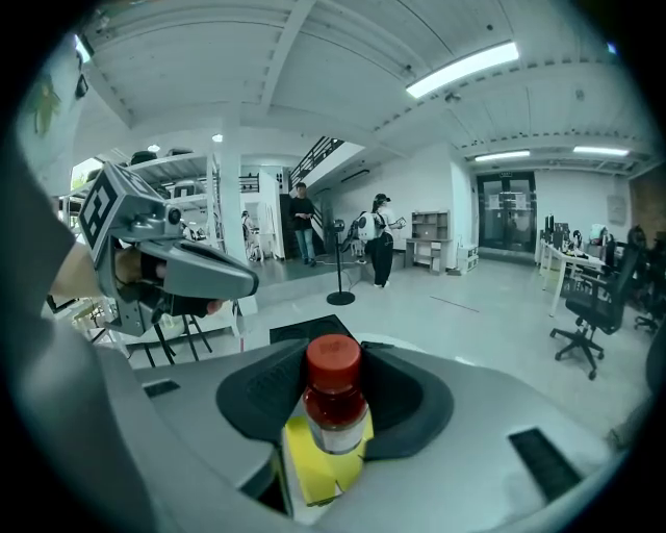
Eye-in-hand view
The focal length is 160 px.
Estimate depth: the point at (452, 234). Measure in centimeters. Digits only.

284.2

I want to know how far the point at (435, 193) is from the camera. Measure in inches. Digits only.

116.4

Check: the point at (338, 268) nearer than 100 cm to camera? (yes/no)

no

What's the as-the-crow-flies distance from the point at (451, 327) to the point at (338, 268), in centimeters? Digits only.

158.5

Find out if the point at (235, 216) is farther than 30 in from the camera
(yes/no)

yes

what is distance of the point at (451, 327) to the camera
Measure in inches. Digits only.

53.9

